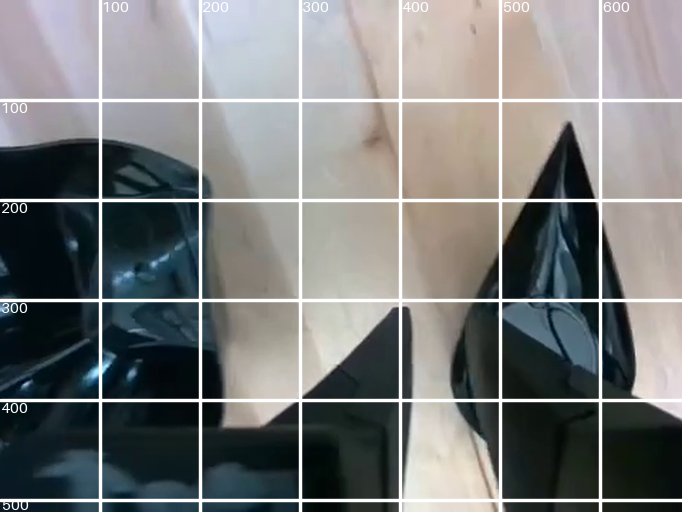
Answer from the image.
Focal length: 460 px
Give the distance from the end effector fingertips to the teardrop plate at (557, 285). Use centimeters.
3.9 centimeters
